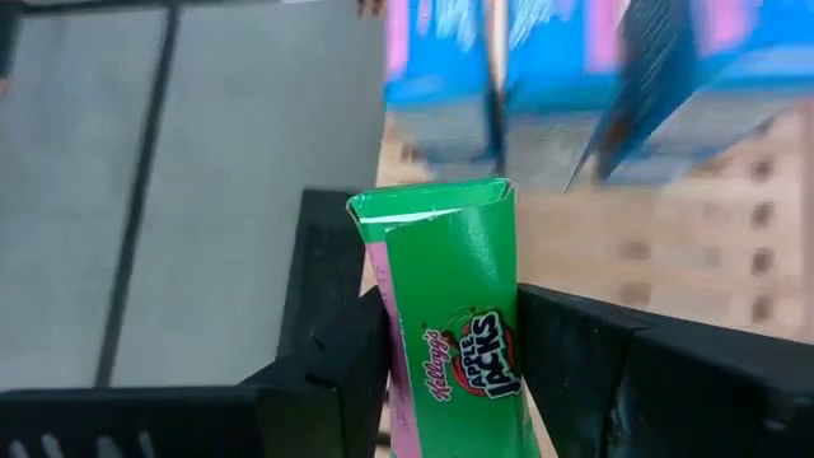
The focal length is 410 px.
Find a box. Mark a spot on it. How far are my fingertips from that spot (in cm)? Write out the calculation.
Where the fingertips would meet: at (449, 304), depth ≈ 11.0 cm
Box: at (561, 88), depth ≈ 14.5 cm
Forward = object depth − fingertip depth = 14.5 − 11.0 = 3.5 cm
Right of the fingertips ≈ 4.3 cm
Down from the fingertips ≈ -7.0 cm
Straight-line distance = √(forward² + right² + down²) = √(3.5² + 4.3² + (-7.0)²) = 8.9 cm
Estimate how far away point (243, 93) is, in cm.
157.1
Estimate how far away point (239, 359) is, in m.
1.396
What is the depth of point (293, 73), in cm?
153.9
